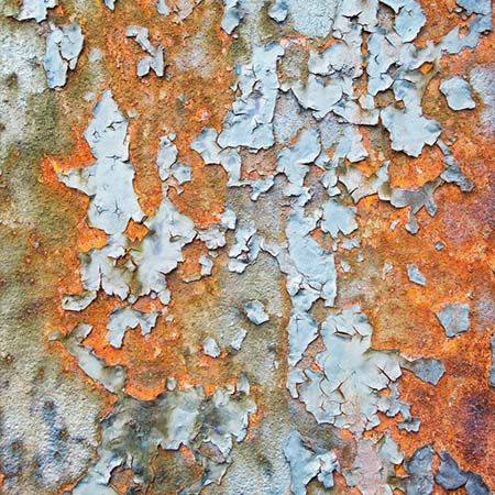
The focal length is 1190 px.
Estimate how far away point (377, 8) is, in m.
0.67
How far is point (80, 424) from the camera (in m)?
0.68
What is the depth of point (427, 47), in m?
0.67
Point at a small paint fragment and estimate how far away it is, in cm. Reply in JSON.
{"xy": [62, 53], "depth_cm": 68.1}
